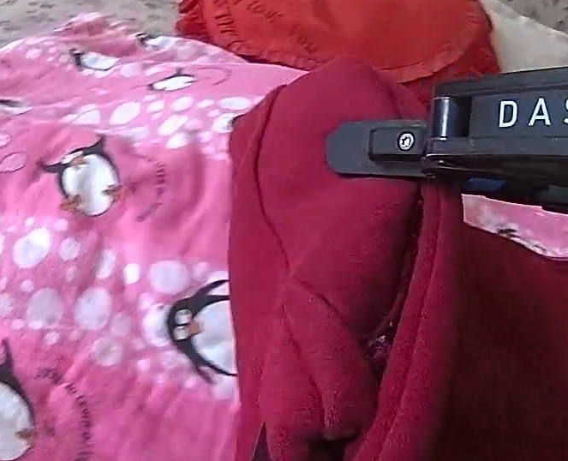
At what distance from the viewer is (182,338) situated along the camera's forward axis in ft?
0.790

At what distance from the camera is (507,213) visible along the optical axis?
1.212ft

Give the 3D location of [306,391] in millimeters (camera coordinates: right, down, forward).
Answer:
(4, 32, 102)

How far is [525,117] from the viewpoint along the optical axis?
0.087 meters

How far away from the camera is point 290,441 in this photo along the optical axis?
0.095 meters

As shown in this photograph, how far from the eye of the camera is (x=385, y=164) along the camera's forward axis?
15.3 centimetres

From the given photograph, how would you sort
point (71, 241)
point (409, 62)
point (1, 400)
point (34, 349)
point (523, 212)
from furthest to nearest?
point (409, 62), point (523, 212), point (71, 241), point (34, 349), point (1, 400)

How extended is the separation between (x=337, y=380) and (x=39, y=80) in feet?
1.301

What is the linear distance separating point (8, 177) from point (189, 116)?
118mm

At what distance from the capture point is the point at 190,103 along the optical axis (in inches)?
13.27

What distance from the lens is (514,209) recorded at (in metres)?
0.378

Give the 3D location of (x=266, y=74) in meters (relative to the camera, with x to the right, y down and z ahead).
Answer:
(-0.015, -0.115, 0.378)

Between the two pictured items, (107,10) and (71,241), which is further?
(107,10)

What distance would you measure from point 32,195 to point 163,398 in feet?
0.416

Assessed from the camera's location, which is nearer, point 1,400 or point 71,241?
point 1,400

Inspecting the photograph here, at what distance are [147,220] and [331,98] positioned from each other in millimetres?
120

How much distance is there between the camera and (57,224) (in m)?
0.248

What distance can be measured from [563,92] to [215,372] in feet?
0.647

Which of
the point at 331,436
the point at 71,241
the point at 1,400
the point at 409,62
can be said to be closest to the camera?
the point at 331,436

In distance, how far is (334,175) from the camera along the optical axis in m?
0.167

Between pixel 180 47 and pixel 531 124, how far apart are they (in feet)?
1.738

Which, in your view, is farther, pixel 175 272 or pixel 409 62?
pixel 409 62

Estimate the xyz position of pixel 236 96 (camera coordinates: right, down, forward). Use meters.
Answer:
(-0.032, -0.089, 0.343)
